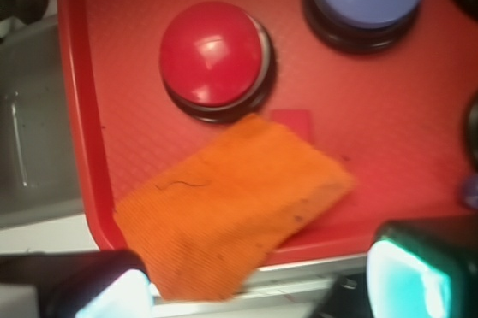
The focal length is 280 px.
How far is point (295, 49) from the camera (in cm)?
21.5
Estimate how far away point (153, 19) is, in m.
0.225
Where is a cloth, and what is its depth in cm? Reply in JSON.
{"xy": [232, 204], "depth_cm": 19.4}
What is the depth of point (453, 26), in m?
0.204
